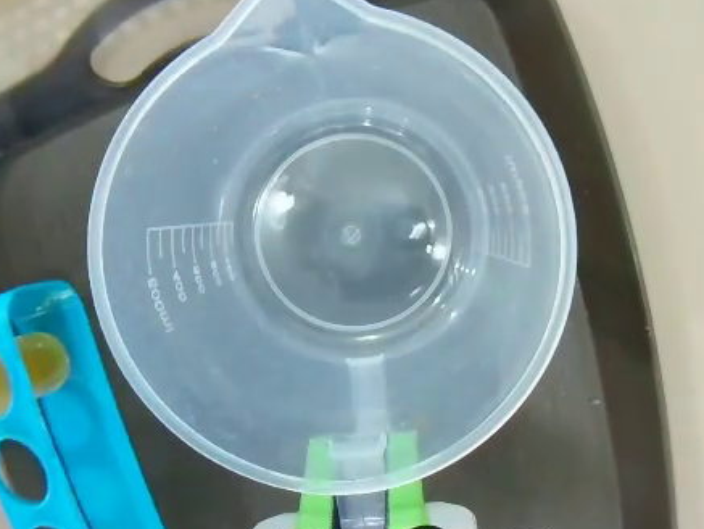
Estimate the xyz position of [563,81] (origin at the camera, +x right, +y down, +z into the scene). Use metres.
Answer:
(0.081, -0.071, 0.209)

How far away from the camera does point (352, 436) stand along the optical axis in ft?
0.447

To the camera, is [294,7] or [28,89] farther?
[28,89]

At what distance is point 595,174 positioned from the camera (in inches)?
8.25

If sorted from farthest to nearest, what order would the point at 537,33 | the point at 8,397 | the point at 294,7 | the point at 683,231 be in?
the point at 683,231
the point at 537,33
the point at 8,397
the point at 294,7

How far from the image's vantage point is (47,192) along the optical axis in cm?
24.4

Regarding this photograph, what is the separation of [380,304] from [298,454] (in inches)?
3.24

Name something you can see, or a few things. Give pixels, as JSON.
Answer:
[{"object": "clear beaker", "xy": [332, 242]}]

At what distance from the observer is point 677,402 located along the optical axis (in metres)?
0.237

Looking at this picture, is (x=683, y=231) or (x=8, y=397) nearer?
(x=8, y=397)

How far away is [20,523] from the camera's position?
193 millimetres

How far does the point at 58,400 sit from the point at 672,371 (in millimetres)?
266

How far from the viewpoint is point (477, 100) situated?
0.116 m

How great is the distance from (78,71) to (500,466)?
0.249 m

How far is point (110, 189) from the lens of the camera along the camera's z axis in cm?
10.3

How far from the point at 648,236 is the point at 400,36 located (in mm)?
177

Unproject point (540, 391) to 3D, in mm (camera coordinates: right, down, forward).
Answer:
(80, 52, 235)

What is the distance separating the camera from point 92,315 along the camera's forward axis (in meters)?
0.246
